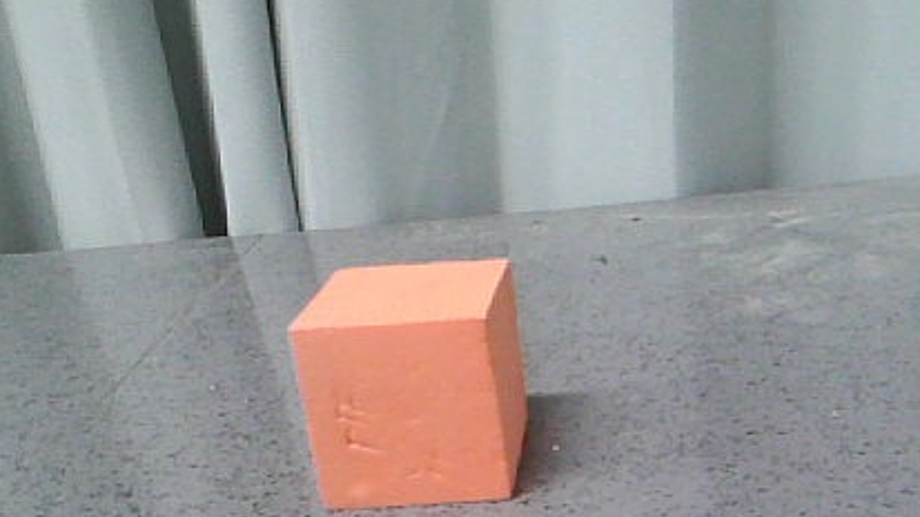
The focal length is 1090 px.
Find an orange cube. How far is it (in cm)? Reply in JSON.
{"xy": [408, 348], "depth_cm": 32.2}
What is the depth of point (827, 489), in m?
0.331
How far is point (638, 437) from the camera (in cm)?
37.4
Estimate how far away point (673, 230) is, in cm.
60.3
